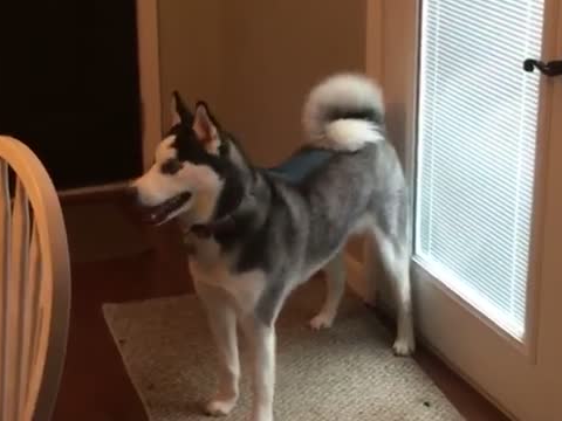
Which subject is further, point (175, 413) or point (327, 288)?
point (327, 288)

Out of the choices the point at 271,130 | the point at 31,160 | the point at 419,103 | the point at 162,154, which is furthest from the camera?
the point at 271,130

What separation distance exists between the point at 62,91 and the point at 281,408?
1646mm

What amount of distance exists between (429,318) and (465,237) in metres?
0.32

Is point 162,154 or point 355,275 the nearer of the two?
point 162,154

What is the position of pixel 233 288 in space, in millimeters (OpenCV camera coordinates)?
(-103, 168, 2645)

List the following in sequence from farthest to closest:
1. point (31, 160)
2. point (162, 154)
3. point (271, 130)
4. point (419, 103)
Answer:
point (271, 130)
point (419, 103)
point (162, 154)
point (31, 160)

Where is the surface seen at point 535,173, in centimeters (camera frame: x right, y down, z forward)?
(52, -7, 250)

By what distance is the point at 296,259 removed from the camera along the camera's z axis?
2.78 m

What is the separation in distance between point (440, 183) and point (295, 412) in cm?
65

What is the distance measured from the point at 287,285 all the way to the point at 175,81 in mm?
1586

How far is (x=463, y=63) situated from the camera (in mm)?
2752

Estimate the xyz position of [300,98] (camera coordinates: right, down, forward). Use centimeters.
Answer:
(6, -33, 358)

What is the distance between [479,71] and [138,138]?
1.82m

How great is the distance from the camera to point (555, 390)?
257 centimetres

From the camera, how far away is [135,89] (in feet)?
13.7

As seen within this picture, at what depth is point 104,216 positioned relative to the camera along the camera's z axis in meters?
4.08

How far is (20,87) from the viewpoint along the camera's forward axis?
4.01 meters

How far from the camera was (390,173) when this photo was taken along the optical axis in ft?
9.77

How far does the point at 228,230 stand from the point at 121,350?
73 centimetres

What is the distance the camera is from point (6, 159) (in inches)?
59.0

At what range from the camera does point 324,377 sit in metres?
3.01

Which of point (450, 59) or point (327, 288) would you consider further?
point (327, 288)
